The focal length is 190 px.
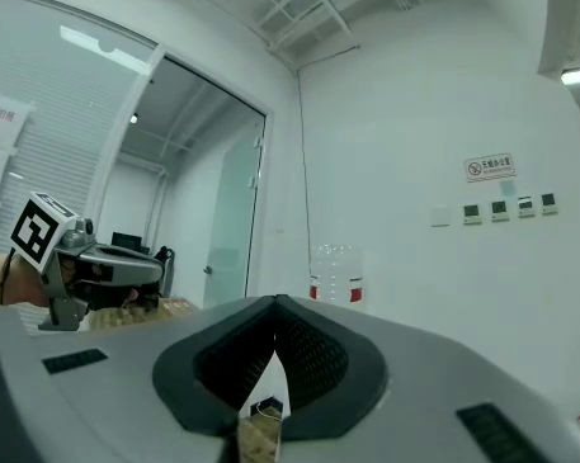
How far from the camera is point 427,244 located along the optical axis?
0.848 meters

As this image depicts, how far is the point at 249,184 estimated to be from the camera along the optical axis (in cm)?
137.8

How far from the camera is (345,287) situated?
80.5cm

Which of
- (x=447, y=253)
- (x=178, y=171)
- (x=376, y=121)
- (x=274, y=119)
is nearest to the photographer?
(x=447, y=253)

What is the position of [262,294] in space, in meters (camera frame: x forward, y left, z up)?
(1.282, 0.184, -0.433)

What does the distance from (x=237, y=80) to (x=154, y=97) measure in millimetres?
2510

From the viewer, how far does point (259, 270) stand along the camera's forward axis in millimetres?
1275

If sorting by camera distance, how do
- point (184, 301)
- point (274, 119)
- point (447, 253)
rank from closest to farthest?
point (447, 253) → point (274, 119) → point (184, 301)

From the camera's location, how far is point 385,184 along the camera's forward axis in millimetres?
1009

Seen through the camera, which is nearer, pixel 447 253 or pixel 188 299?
pixel 447 253

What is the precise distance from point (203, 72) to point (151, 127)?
312.6 centimetres

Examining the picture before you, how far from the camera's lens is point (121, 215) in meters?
3.235

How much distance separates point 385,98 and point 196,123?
10.320 ft

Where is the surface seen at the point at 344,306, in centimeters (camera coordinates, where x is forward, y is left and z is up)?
(79.6, -23.1, -31.9)

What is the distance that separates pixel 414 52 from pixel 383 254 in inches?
54.05

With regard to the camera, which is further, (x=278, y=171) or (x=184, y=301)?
(x=184, y=301)

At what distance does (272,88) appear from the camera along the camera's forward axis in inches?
54.20

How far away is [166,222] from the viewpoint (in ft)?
12.286

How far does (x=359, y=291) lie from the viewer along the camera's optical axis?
82.8 centimetres

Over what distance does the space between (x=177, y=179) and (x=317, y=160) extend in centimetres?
372.6

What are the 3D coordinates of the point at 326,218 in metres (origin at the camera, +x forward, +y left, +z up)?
(1.236, -0.239, 0.080)

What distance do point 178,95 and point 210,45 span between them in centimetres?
209.7

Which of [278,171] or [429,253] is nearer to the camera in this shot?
[429,253]
